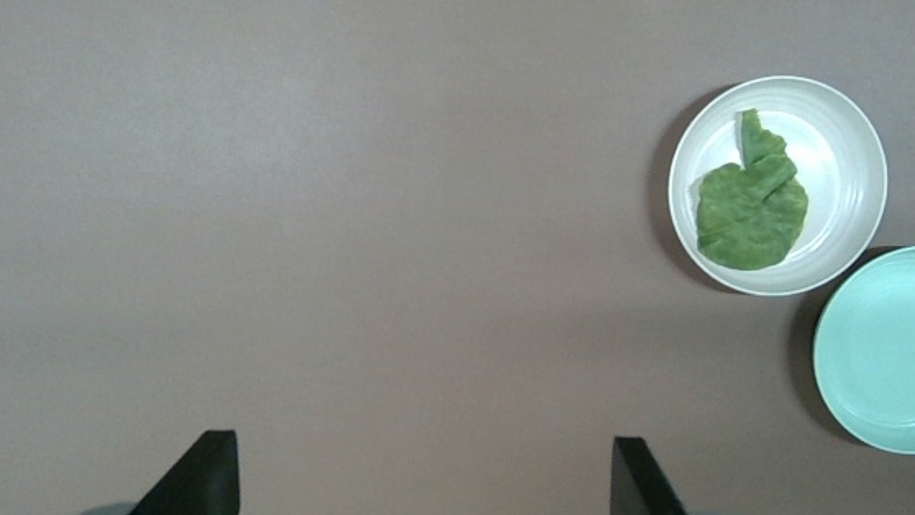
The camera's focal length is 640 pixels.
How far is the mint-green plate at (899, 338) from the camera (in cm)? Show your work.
True size: about 19.3 cm
Opposite edges: (899, 250), (899, 451)
Size in the image = 451 - 250 = 201 px
Depth = focal length * true size / size in the image = 640 * 19.3 / 201 = 61.5 cm
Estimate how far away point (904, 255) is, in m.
0.581
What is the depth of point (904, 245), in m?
0.598
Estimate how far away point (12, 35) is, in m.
0.578
